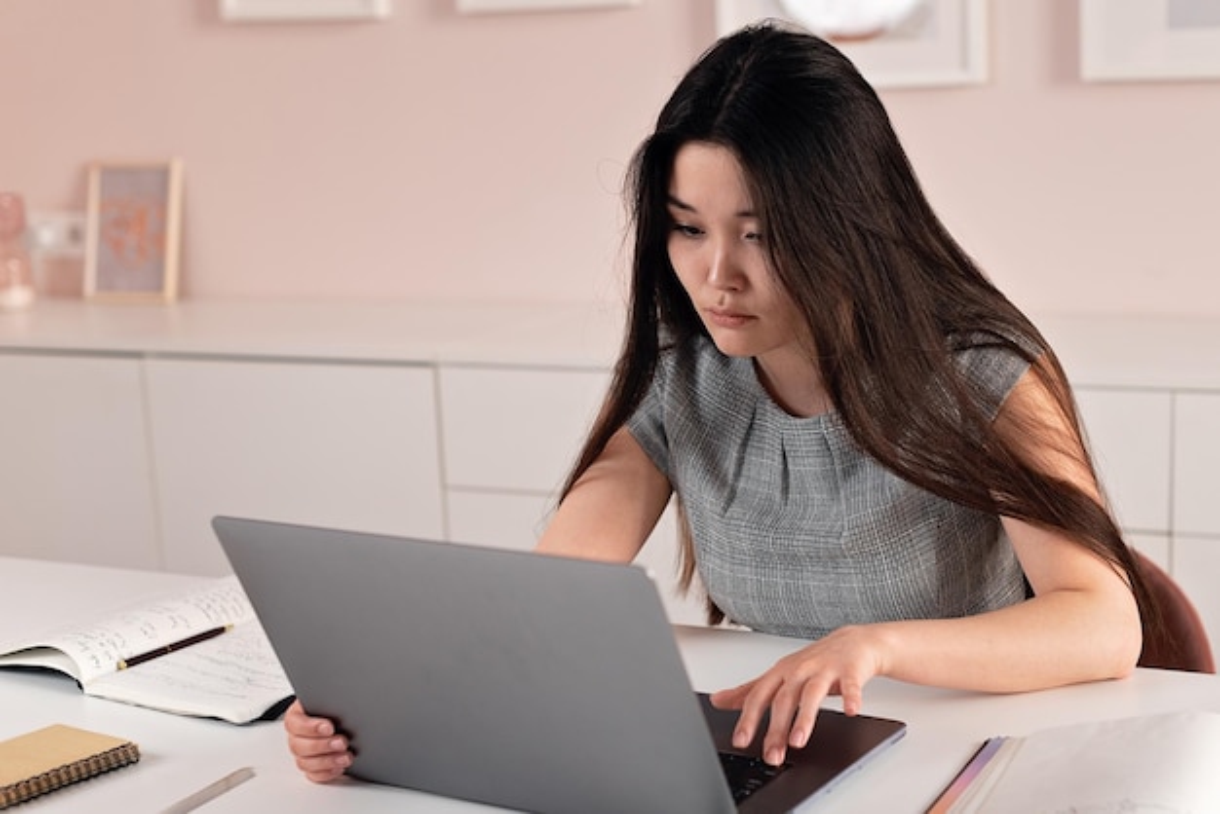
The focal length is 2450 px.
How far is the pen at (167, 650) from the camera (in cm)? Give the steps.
Opposite edges: (116, 667), (232, 626)
True size parallel to the image plane ≈ 11.9 cm
Size in pixels = √((232 - 116)² + (667 - 626)²) = 123 px
Distance = focal length · true size / size in pixels = 2450 · 11.9 / 123 = 237.0 cm
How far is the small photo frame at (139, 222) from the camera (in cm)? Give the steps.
Opposite edges: (132, 162), (132, 301)
True size parallel to the image plane ≈ 24.0 cm
Size in pixels = 301 - 162 = 139 px
Distance = focal length · true size / size in pixels = 2450 · 24.0 / 139 = 423.0 cm
